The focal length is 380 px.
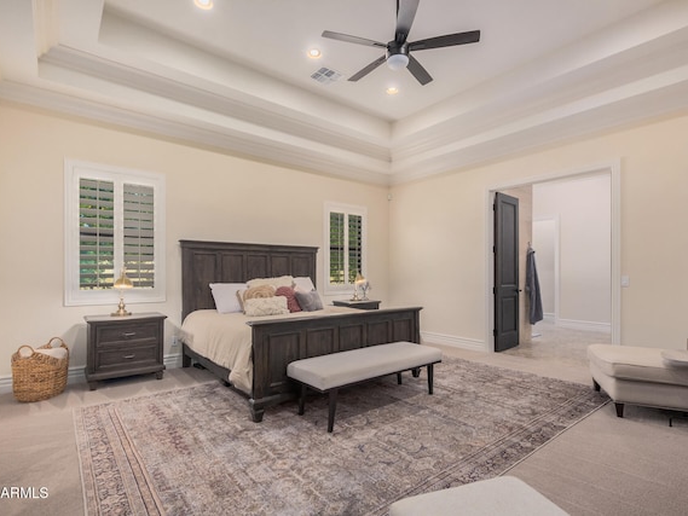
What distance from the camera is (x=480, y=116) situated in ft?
17.0

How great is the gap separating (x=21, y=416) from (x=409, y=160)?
5.97 m

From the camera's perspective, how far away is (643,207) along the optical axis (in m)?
4.17

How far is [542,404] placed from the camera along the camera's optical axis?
3.39 meters

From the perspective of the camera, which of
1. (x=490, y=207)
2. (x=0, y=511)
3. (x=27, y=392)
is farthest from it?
(x=490, y=207)

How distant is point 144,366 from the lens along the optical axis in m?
4.11

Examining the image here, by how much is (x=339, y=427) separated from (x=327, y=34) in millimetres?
3259

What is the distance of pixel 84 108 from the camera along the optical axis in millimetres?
4192

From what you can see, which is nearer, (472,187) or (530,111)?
(530,111)

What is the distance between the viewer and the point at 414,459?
2410mm

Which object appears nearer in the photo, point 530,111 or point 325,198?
point 530,111

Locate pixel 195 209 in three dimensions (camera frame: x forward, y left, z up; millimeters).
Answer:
(5007, 1960, 639)

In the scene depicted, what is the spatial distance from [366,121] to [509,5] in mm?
2741

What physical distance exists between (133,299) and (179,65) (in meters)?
2.70

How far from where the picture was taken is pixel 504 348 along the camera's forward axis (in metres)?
5.73

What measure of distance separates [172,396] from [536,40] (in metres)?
5.19

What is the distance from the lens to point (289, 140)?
221 inches

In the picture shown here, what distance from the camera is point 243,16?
144 inches

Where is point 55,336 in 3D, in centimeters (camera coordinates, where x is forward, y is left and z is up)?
(406, 308, -84)

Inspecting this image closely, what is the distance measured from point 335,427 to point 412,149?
4.82m

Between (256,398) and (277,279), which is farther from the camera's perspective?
(277,279)

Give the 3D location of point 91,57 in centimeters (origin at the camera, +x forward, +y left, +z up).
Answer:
(380, 252, 201)

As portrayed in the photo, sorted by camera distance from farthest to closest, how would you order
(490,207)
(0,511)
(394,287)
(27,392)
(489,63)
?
(394,287) → (490,207) → (489,63) → (27,392) → (0,511)
